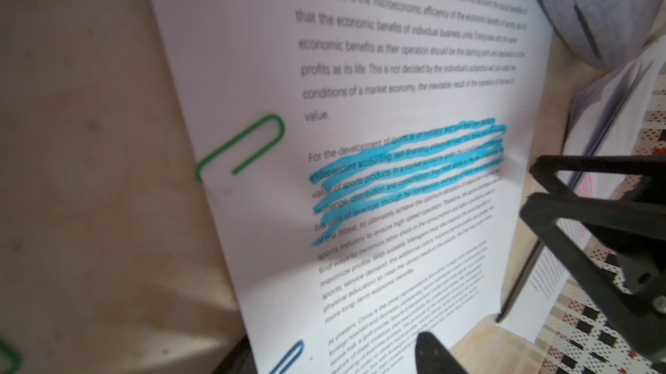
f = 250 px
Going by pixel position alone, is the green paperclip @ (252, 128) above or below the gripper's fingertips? The green paperclip @ (252, 128) appears above the gripper's fingertips in the shot.
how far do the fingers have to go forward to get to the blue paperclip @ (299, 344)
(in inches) Looks like 0.4 inches.
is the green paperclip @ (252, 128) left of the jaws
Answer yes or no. Yes
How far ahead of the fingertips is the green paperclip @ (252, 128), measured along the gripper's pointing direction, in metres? Roughly 0.014 metres ahead of the tips.
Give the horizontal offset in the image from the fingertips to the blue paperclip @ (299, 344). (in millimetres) Roughly 16 millimetres left for the blue paperclip @ (299, 344).
